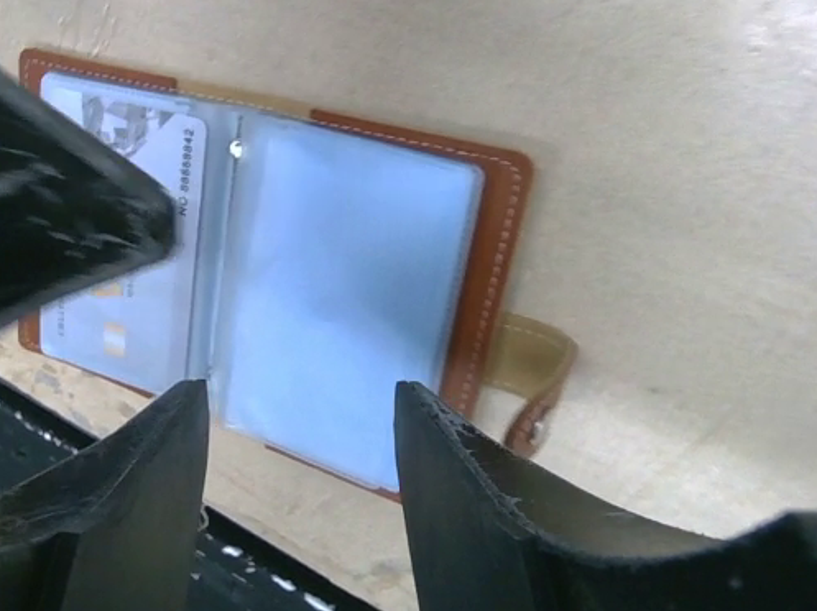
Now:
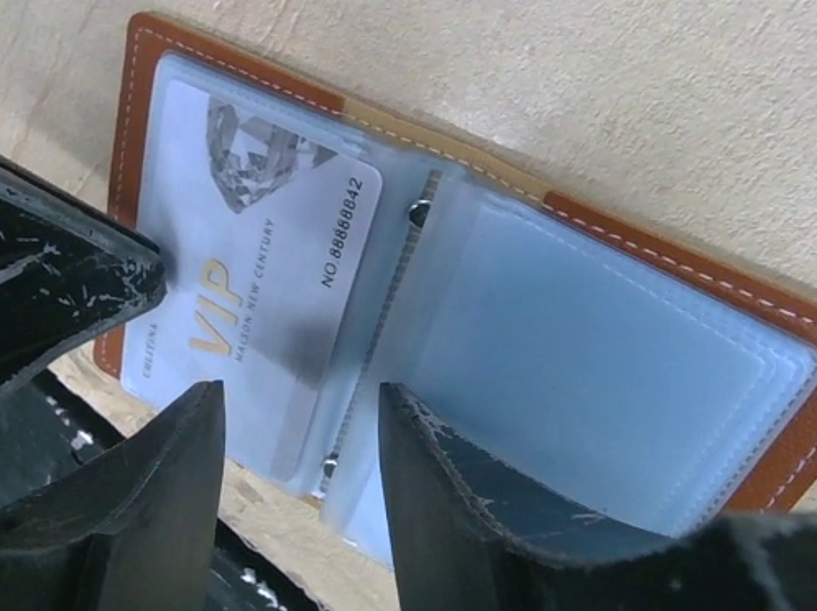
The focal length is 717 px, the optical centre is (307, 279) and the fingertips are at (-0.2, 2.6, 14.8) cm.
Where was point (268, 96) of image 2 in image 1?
[123, 86]
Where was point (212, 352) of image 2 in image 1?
[110, 295]
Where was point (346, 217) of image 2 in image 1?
[186, 159]
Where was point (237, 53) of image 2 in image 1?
[98, 63]
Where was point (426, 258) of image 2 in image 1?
[245, 177]
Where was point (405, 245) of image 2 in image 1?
[231, 172]
